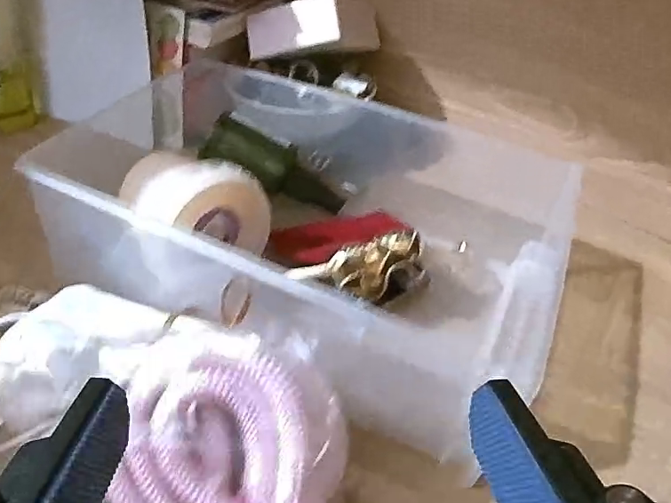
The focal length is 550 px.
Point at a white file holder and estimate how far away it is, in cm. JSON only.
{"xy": [92, 15], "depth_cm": 35.9}
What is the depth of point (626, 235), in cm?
36.0
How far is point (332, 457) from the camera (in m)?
0.165
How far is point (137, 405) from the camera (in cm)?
15.8
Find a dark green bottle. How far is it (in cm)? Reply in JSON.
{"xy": [261, 157], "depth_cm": 33.4}
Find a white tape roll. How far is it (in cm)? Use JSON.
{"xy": [199, 202], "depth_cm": 25.1}
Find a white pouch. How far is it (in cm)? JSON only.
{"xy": [75, 344], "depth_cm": 19.9}
